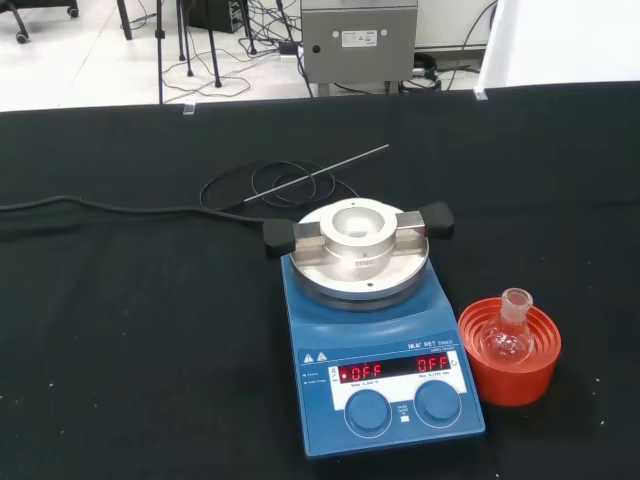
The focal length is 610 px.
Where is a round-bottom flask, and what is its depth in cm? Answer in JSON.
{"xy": [507, 335], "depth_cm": 57.4}
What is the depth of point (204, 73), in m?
2.799
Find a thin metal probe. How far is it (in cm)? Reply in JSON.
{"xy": [345, 162], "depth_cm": 89.9}
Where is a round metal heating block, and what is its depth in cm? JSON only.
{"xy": [359, 250], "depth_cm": 58.3}
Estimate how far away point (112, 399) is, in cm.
59.1
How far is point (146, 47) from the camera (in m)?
3.014
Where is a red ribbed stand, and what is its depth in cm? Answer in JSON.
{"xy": [509, 384], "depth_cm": 56.1}
